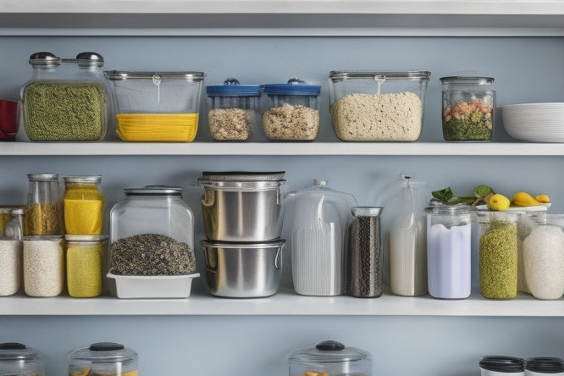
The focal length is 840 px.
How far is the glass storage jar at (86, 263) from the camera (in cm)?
188.1
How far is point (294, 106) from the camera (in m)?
1.862
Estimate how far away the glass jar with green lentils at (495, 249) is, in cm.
186.5
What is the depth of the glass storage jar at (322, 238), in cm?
192.3
